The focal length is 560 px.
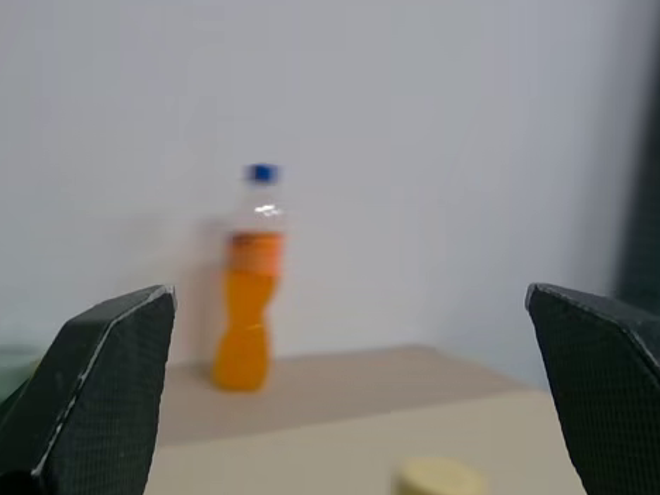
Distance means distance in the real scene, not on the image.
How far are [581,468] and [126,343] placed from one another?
0.233ft

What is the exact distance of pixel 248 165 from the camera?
26.57 inches

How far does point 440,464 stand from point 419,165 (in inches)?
25.08

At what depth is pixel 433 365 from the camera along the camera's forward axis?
0.801 m

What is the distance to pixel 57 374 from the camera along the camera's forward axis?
0.064 meters

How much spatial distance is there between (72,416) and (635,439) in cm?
6.9

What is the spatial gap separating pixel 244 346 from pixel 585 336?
543mm

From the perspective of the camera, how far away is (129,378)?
7.7cm

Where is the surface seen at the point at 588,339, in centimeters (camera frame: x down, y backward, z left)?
(1.4, -8.3, -3.8)

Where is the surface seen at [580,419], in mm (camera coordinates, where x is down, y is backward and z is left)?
(26, -86, -38)

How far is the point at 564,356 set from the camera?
9.1 cm

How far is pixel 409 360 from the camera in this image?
81.5 cm

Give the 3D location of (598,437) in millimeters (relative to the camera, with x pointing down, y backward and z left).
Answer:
(27, -81, -39)

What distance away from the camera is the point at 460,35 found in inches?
32.82

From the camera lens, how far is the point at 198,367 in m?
0.662

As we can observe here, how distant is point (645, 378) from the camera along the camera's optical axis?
0.070 metres

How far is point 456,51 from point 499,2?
114mm
